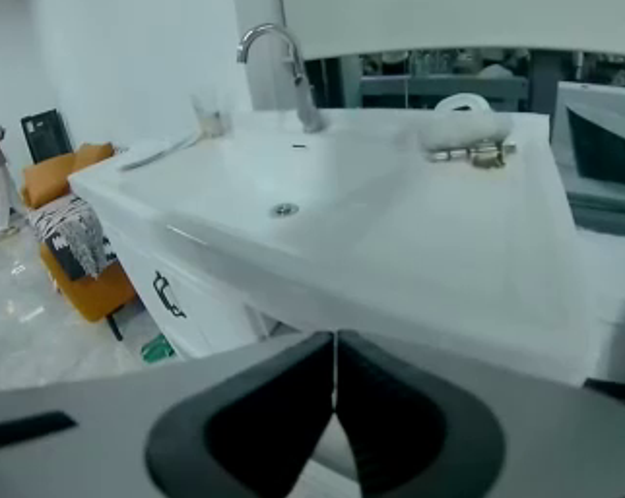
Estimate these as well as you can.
Estimate the camera's range to the surface at (594,214). I need it in mm. Number only.

676

Between the faucet at (309,111) and the separate sink table at (453,249), which is nearer the lens?

separate sink table

Compute the depth of the surface at (195,322) in camera coordinates. I need it in mm. Number only.

654

is the surface at (282,287) further away than 100 mm from cam

yes

Tell me if the surface at (222,18) is nearer to the camera than 1000 mm.

yes

Which sits in front relative to the camera, the surface at (356,43) or the surface at (443,18)?

surface at (443,18)

how far away is the surface at (82,142) from the camera in this shot
I need it in mm. Number only.

2114

